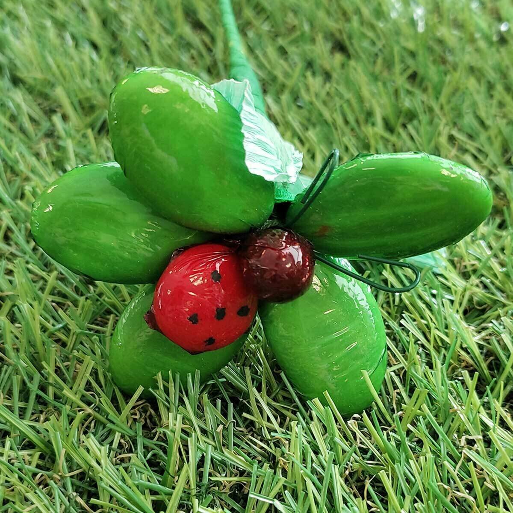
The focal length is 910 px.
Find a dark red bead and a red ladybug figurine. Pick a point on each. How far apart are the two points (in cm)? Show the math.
Dark red bead: pixel (277, 264), depth ~ 12.8 cm
Red ladybug figurine: pixel (204, 299), depth ~ 12.9 cm
Offset across the image ~ 1.1 cm
Depth offset = 12.9 - 12.8 = 0.1 cm
Distance = sqrt(offset across the image**2 + depth offset**2) = sqrt(1.1**2 + 0.1**2) = 1.1 cm
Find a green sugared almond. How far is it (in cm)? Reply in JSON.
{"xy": [394, 207], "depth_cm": 12.8}
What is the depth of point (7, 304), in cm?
16.6
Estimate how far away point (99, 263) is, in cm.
13.7
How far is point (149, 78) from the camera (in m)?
0.126
